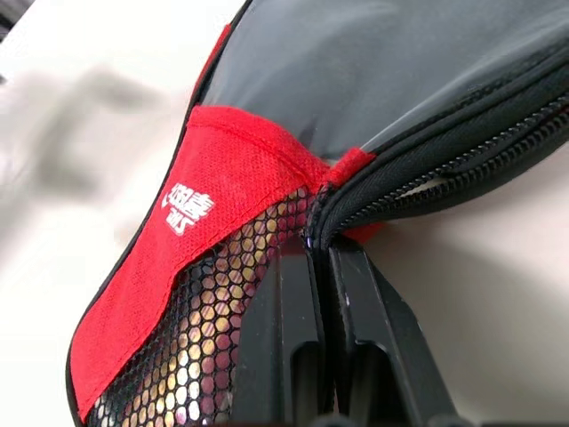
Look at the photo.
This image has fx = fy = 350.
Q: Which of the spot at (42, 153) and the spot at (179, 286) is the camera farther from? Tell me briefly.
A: The spot at (42, 153) sits farther back.
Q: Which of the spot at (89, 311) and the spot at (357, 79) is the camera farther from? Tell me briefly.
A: The spot at (89, 311) sits farther back.
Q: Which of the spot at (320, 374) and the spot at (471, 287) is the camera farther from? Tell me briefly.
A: The spot at (471, 287) sits farther back.
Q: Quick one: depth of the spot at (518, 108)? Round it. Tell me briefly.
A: It's 7 cm away.
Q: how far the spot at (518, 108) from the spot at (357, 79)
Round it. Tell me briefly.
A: Just about 5 cm.
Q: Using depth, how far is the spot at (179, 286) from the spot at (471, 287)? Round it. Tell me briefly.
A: About 8 cm.
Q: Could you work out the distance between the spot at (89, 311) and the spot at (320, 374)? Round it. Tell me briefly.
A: Best guess: 12 cm.
